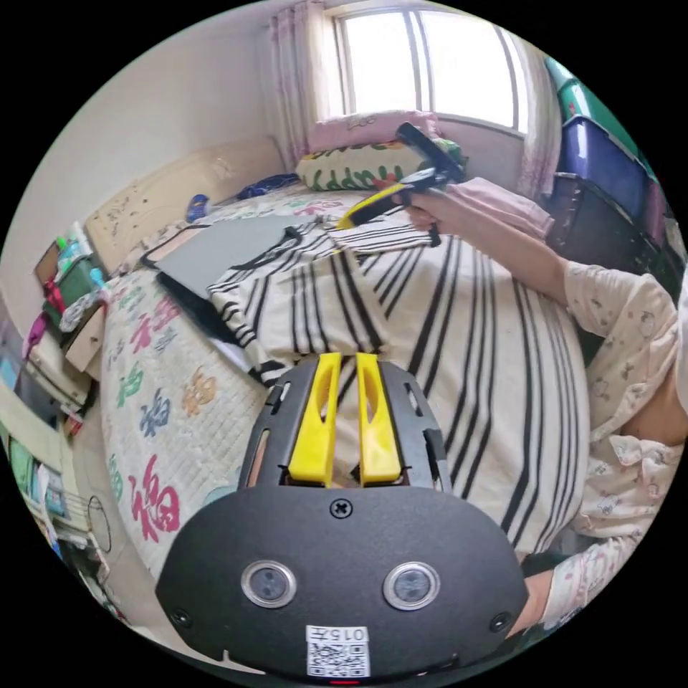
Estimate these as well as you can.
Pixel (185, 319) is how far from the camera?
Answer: 365 mm
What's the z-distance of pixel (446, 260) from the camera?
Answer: 373 mm
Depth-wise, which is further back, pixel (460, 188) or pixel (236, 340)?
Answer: Pixel (460, 188)
